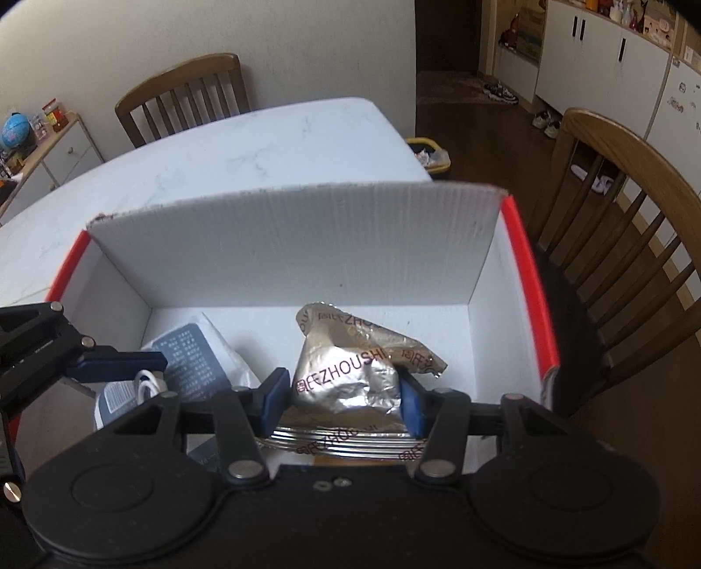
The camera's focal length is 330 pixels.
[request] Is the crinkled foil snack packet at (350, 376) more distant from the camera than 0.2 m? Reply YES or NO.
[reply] NO
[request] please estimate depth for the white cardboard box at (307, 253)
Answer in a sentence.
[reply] It's 0.199 m away.
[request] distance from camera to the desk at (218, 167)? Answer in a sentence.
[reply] It's 0.381 m away.
